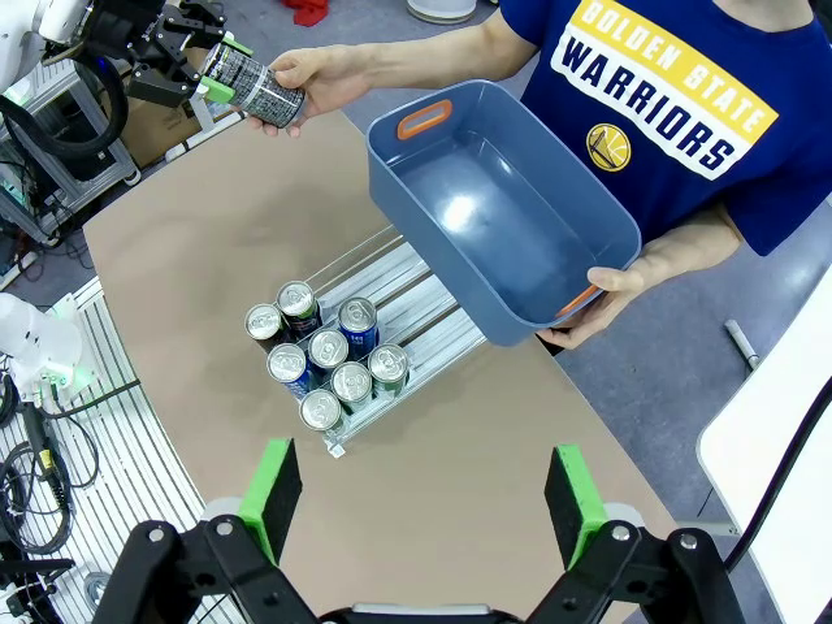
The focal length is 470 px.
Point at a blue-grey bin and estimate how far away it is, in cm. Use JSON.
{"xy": [503, 213], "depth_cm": 55.5}
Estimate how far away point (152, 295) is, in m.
0.757
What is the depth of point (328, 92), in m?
0.502
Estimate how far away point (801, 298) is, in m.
1.847
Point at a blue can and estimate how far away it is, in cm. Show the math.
Position in the image: (356, 312)
Edge pixels: (340, 330), (375, 327)
Span in the image = √((375 - 340)² + (330 - 327)²) = 35 px
Physical span ≈ 4.6 cm
Distance = focal length · physical span / span in the image = 470 · 4.6 / 35 = 61.8 cm
